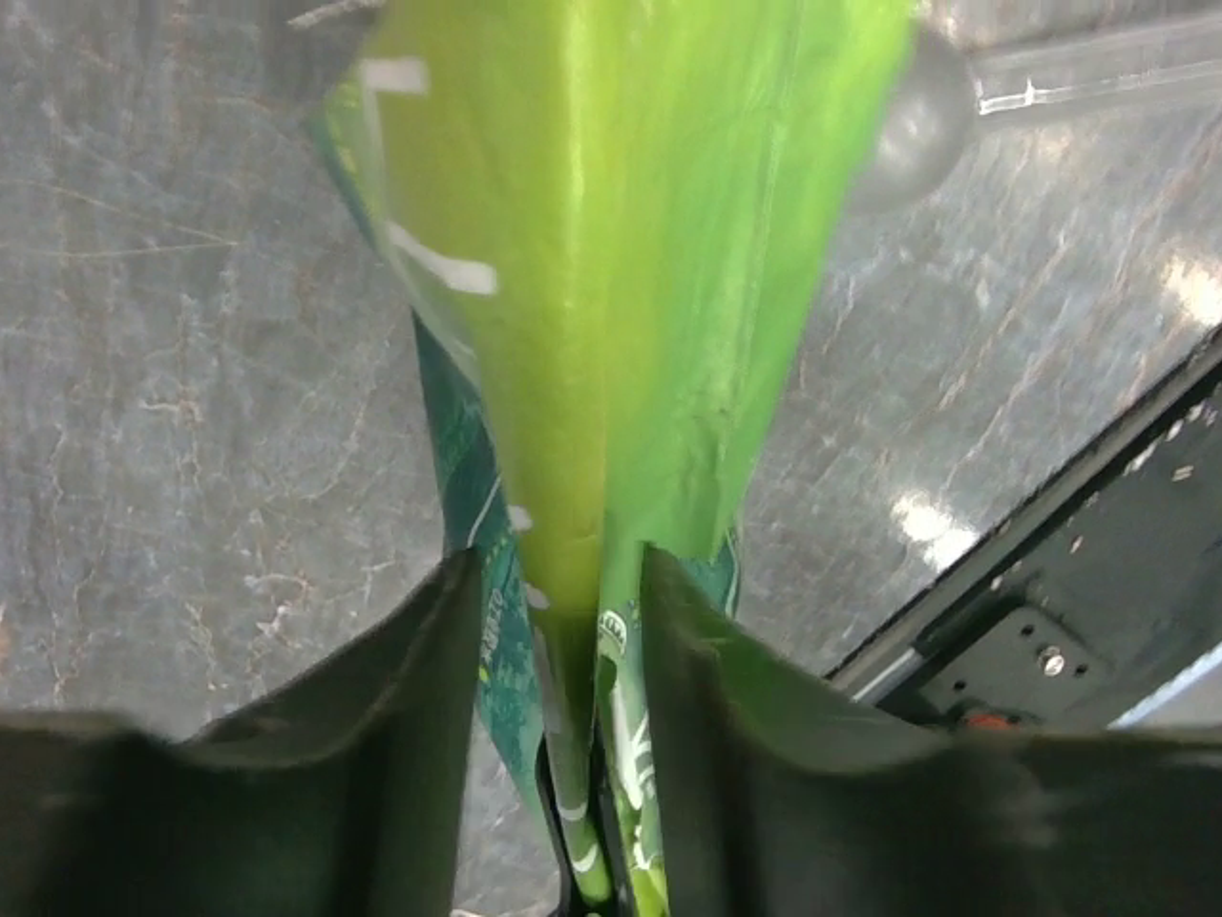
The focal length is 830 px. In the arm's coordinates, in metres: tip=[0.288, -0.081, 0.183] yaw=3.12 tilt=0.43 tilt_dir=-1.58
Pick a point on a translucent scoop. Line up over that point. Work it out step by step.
Translucent scoop: pixel (1133, 65)
Where the gripper would land: (561, 563)
Error right in the image ≈ 0.189 m
Error up in the image ≈ 0.082 m
Image right, in the arm's axes = (cos(yaw), sin(yaw)) = (cos(3.12), sin(3.12)) = (-1.000, 0.022)
Image up, in the arm's axes = (-sin(yaw), cos(yaw)) = (-0.022, -1.000)
Move = error right × image right + error up × image up = 0.189 × (-1.000, 0.022) + 0.082 × (-0.022, -1.000) = (-0.191, -0.078) m
Target = tip + move = (0.288, -0.081) + (-0.191, -0.078) = (0.097, -0.159) m
Distance to move = √((-0.191)² + (-0.078)²) = 0.206 m
Lined up before moving (within 0.02 m)? 0.206 ≥ 0.02, so no
